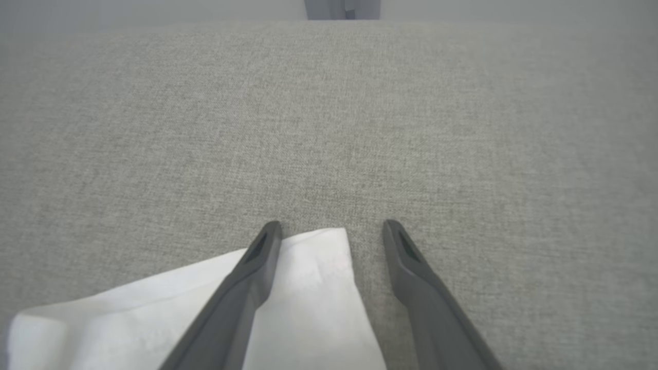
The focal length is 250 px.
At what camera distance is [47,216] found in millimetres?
114

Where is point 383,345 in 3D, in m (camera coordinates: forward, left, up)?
(0.089, -0.020, -0.057)

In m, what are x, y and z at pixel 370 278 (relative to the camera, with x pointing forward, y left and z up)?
(0.098, -0.016, -0.036)

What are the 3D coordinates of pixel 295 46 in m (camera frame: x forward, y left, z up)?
(0.165, 0.021, 0.089)

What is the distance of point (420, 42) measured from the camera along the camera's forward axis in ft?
0.527

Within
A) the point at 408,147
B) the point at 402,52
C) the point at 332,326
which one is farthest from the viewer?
the point at 402,52

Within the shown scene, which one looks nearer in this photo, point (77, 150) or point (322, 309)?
point (322, 309)

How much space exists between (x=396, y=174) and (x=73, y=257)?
14.4cm

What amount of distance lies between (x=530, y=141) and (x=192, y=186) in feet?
0.535

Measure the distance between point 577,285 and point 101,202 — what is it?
0.202 meters

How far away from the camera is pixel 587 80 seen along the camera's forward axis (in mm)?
142

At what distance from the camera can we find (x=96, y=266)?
0.101 m

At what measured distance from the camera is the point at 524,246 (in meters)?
0.100

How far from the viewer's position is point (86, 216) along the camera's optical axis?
112 mm

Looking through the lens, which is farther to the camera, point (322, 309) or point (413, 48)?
point (413, 48)

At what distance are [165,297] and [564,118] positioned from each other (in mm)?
204

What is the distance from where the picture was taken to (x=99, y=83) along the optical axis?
6.21 inches

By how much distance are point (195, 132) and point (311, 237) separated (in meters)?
0.084

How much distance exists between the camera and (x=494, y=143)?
0.123m

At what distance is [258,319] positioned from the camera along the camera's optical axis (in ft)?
0.297

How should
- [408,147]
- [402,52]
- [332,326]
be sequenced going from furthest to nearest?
[402,52]
[408,147]
[332,326]

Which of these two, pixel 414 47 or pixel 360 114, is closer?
pixel 360 114

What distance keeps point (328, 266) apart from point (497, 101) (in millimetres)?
126
